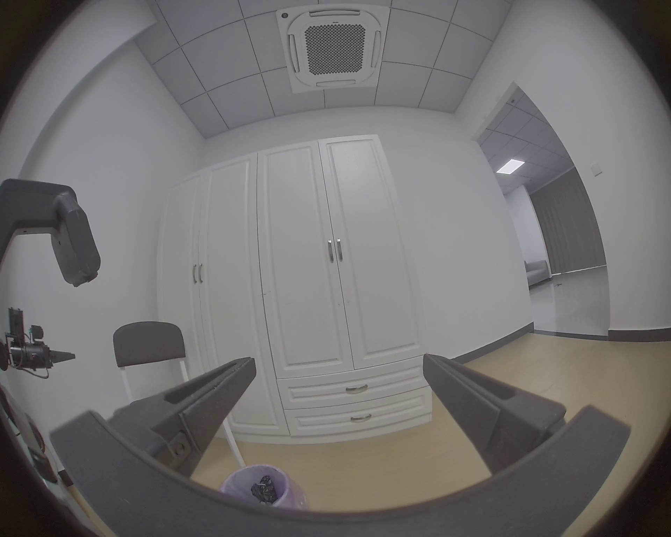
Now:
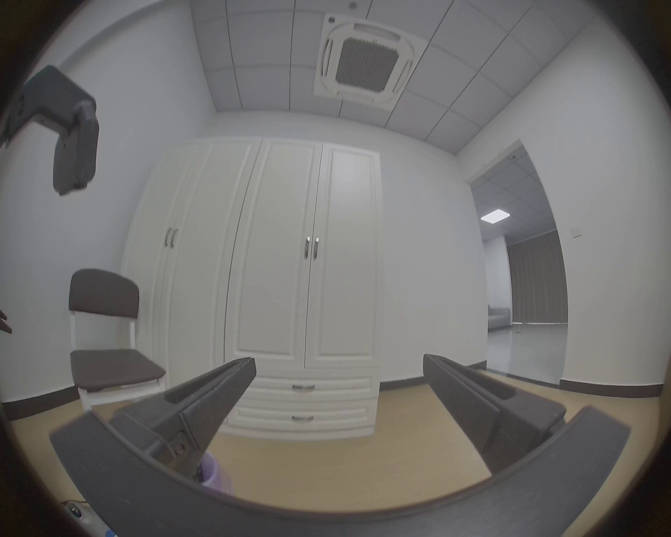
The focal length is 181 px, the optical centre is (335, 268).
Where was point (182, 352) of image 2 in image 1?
hidden
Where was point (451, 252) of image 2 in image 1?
[476, 217]
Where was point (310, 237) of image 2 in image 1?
[331, 239]
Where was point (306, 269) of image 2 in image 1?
[335, 273]
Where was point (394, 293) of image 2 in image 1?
[428, 273]
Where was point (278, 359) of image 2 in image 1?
[327, 366]
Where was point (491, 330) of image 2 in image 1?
[532, 287]
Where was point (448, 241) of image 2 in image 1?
[470, 205]
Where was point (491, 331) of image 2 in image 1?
[532, 288]
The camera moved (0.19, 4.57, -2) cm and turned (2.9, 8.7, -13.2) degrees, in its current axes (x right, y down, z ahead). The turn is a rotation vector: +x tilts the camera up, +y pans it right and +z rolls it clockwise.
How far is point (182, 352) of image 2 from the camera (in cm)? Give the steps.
Match in image 1: hidden, so can't triangulate
Depth ~ 70.0 cm
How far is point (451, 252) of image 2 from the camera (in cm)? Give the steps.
Match in image 1: (476, 217)
Lens distortion: too large to triangulate
Depth ~ 175.5 cm
